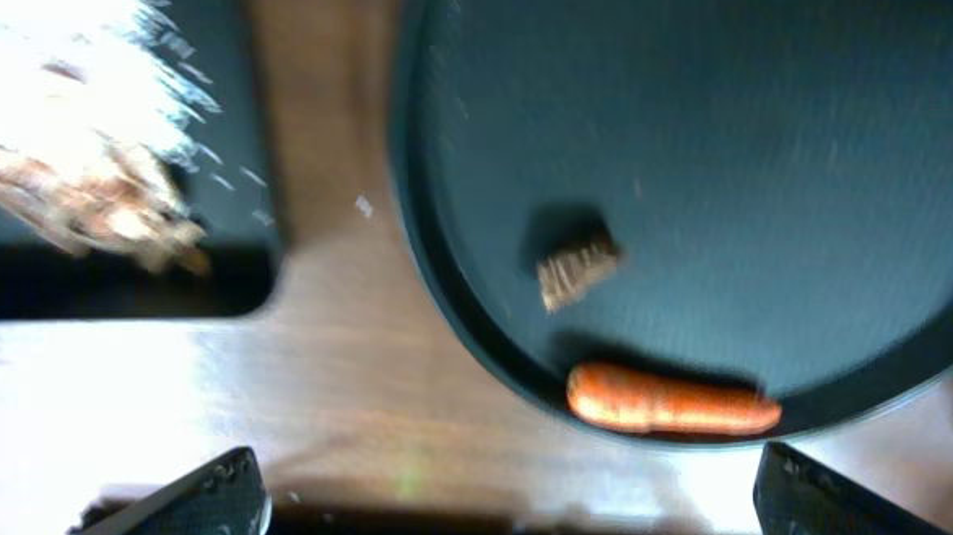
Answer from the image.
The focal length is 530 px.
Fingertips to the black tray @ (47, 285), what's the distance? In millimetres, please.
~295 mm
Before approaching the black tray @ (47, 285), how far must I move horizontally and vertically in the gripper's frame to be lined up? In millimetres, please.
238 mm to the left, then 44 mm down
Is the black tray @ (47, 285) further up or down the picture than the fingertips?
up
